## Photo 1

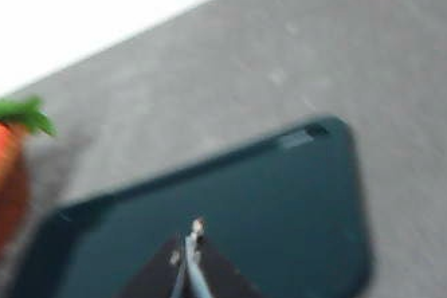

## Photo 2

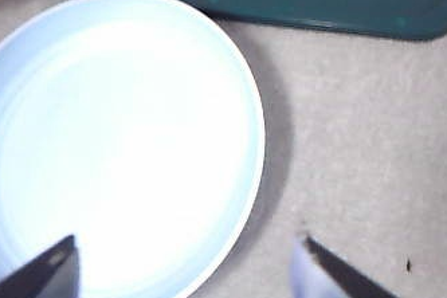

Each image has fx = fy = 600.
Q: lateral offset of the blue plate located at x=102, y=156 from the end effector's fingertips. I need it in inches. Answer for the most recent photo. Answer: Left by 2.0 in.
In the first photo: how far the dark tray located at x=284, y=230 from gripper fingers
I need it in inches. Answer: 9.7 in.
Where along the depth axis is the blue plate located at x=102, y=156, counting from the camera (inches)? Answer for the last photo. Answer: 14.2 in.
